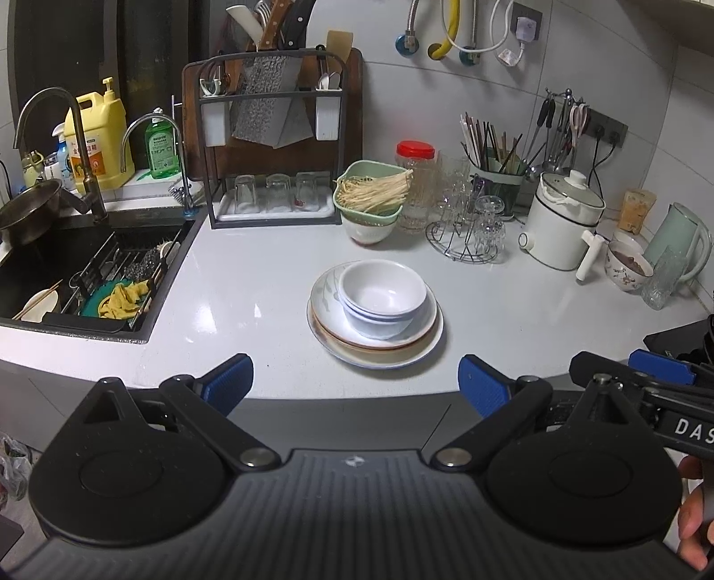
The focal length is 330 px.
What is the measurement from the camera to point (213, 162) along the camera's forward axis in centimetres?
65.8

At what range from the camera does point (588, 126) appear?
74.0 cm

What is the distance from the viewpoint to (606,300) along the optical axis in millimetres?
602

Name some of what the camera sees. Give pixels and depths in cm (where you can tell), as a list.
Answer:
- filled bowl (627, 266): 64.1 cm
- dark sink (89, 277): 58.7 cm
- white pot (565, 223): 60.0 cm
- red-lidded jar (415, 188)
- wire glass stand (464, 241)

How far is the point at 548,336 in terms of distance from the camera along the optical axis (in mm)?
512

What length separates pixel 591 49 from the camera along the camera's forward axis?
1.929ft

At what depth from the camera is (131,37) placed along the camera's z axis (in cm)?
59.5

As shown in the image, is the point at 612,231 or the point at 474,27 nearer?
the point at 474,27

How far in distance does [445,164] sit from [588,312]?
463 millimetres

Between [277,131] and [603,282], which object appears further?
[603,282]

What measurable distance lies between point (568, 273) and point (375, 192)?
48.7 cm

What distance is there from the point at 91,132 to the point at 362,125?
72.7cm

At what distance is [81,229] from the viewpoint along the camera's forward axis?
681 millimetres

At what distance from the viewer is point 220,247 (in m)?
0.632

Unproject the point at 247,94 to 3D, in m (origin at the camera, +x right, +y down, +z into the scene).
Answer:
(-0.199, -0.340, 0.519)

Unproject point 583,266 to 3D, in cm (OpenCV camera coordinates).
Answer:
(49.3, -3.2, 60.3)

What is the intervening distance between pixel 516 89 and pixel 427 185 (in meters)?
0.401

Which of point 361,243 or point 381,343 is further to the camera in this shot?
point 361,243
